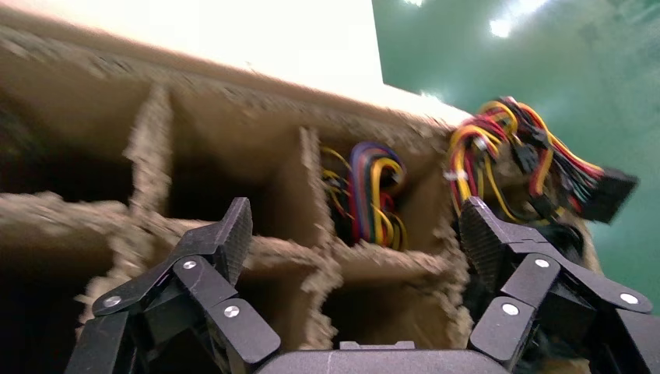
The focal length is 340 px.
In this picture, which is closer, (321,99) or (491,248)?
(491,248)

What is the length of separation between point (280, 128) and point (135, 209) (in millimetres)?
97

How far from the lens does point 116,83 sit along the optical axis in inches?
6.96

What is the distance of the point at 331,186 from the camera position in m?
0.218

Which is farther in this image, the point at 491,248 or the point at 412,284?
the point at 412,284

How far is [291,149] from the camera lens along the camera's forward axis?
0.238 meters

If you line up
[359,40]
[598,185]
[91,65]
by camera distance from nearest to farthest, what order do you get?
[91,65]
[598,185]
[359,40]

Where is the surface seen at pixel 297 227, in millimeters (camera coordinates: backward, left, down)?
(-218, 22, 24)

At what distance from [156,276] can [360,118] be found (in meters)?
0.156

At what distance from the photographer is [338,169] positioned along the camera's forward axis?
233mm

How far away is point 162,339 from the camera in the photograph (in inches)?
3.79

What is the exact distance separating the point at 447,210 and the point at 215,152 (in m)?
0.165

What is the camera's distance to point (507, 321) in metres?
0.077

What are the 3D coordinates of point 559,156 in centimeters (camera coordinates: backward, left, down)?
(-24.8, -16.7, -2.5)

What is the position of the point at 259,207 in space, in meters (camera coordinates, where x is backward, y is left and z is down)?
(-0.296, 0.063, 0.015)

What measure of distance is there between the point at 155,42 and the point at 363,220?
149 millimetres

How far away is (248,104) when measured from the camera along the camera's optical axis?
19.8 centimetres

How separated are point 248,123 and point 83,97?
8.9cm

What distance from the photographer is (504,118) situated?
0.742ft

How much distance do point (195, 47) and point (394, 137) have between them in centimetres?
13.2

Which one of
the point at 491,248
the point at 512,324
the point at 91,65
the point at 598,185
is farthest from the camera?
the point at 598,185

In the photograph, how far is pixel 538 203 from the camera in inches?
9.64

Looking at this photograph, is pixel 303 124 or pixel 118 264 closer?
pixel 118 264
